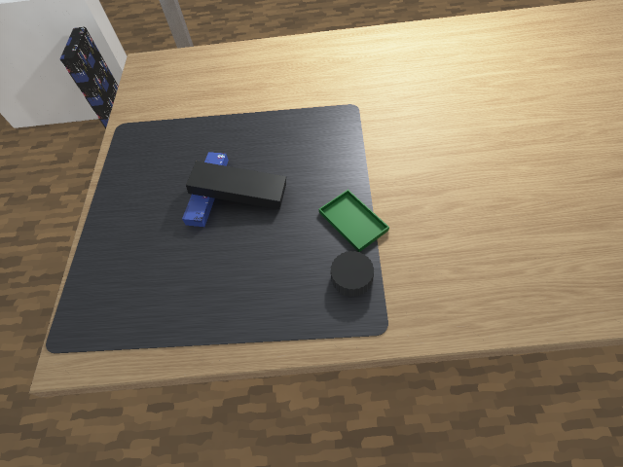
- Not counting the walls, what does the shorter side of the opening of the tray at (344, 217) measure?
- roughly 0.05 m
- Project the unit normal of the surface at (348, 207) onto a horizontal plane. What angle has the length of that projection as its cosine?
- roughly 90°
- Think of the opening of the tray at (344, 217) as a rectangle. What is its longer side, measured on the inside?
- roughly 0.09 m
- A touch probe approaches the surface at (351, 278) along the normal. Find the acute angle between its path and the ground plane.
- roughly 90°
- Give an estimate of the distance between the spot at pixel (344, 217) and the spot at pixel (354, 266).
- roughly 0.10 m
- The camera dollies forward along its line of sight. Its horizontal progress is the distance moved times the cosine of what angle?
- roughly 57°
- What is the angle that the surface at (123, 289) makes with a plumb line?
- roughly 90°
